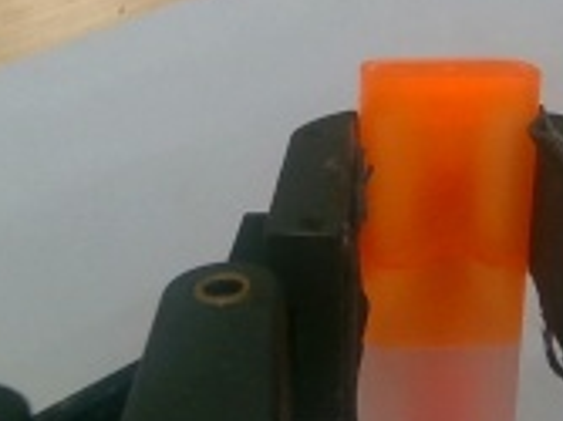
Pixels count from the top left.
What's the range from the camera to the orange highlighter at (443,318)?
=> ~9.5 cm
Of the spot at pixel (537,389) and the spot at pixel (342,217), which lies nearer to the camera?
=> the spot at pixel (342,217)
Under 12 cm from the camera, the spot at pixel (150,389)? Reply YES or NO.
=> YES
